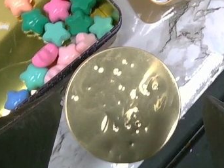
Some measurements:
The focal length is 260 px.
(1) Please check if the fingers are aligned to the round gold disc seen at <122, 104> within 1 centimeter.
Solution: No.
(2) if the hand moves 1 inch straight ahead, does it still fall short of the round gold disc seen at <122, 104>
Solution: No.
